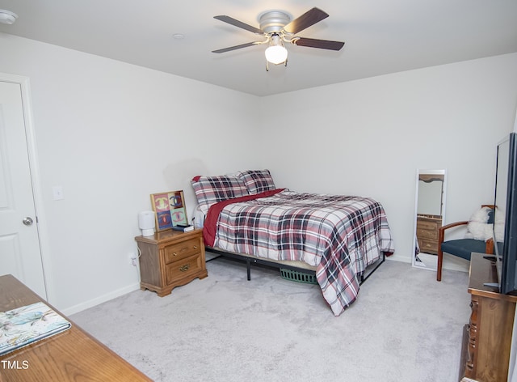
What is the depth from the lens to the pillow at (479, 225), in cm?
312.5
